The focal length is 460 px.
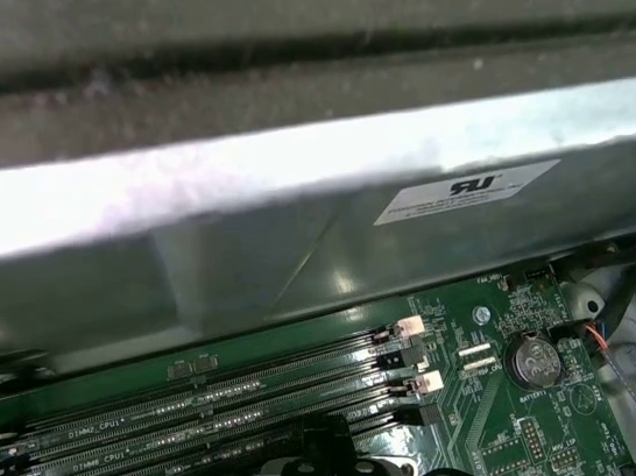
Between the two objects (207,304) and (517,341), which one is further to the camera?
(517,341)

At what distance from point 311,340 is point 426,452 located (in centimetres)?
6.0

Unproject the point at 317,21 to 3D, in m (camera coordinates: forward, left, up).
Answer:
(0.032, 0.000, 0.015)

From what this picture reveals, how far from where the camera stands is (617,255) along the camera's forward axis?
0.197 meters

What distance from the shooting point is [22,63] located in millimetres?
26

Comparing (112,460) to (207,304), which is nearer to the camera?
(207,304)

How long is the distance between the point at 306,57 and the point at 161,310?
104 millimetres

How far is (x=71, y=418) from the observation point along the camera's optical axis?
0.147 metres

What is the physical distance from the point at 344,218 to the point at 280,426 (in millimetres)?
109

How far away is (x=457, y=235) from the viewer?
0.393 ft

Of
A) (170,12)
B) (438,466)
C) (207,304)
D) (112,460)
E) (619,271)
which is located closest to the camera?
(170,12)

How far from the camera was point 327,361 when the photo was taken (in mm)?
173

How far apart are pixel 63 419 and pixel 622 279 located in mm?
259

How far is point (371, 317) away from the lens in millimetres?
183

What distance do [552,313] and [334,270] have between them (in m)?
0.133

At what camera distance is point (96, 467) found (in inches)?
5.69

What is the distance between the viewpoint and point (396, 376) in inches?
6.86

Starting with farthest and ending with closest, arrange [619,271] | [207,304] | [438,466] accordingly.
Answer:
1. [619,271]
2. [438,466]
3. [207,304]

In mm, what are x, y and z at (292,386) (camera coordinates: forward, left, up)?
(167, 9, -55)

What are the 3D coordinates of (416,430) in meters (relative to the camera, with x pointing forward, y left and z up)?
(0.174, -0.037, -0.073)

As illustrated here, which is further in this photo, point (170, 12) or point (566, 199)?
point (566, 199)

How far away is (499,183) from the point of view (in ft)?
0.278

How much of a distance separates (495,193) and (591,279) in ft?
0.597
